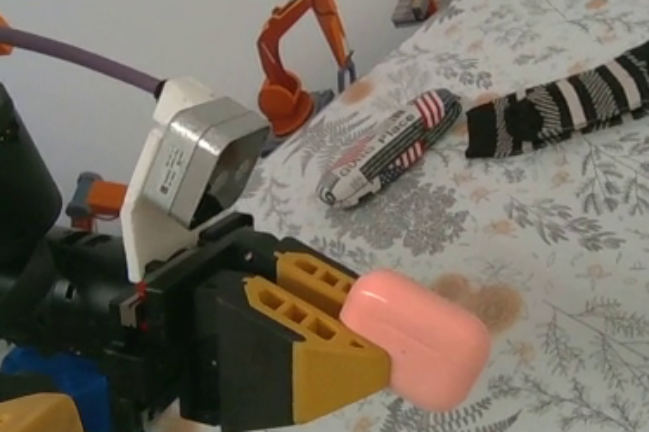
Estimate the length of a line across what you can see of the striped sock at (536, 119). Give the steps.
Actual span ≈ 16.3 cm
Endpoints: (468, 146), (648, 77)
Apparent span = √((648 - 468)² + (146 - 77)²) = 193 px
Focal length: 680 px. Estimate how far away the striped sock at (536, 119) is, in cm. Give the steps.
Depth = focal length × actual span / apparent span = 680 × 16.3 / 193 = 57.4 cm
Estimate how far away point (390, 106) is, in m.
0.735
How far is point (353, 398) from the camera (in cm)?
26.1
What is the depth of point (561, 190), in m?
0.544
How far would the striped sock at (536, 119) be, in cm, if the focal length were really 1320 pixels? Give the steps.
Depth = focal length × actual span / apparent span = 1320 × 16.3 / 193 = 111.5 cm
